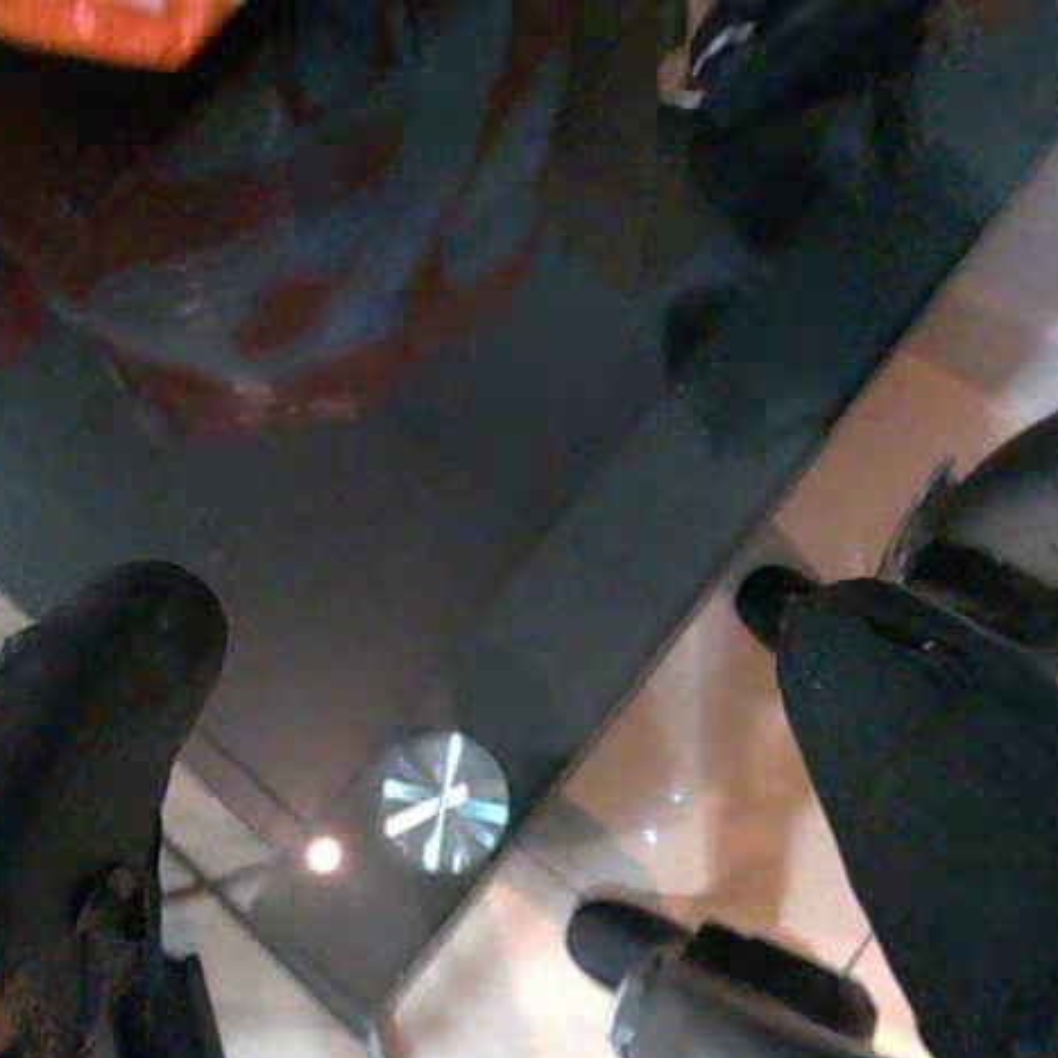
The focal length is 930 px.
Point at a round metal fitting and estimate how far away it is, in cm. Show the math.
Pixel: (445, 798)
Edges: (442, 732), (442, 875)
Span in pixels = 875 − 732 = 143 px
Physical span ≈ 3.2 cm
Distance = focal length × physical span ÷ span in pixels = 930 × 3.2 ÷ 143 = 20.8 cm
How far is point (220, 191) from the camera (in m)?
0.262
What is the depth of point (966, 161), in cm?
23.3
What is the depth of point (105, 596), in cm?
8.7
